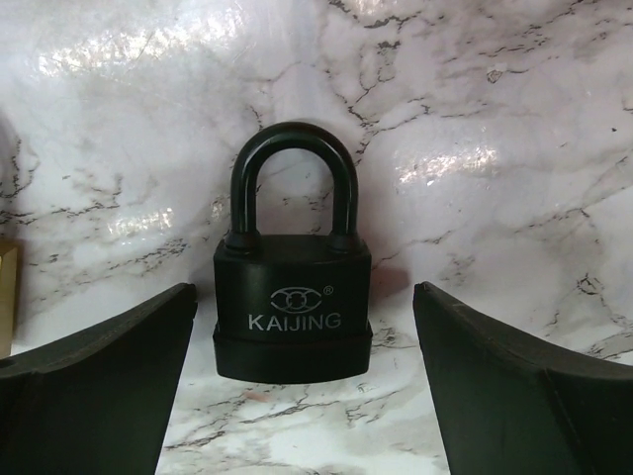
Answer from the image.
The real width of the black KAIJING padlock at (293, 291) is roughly 5 centimeters.
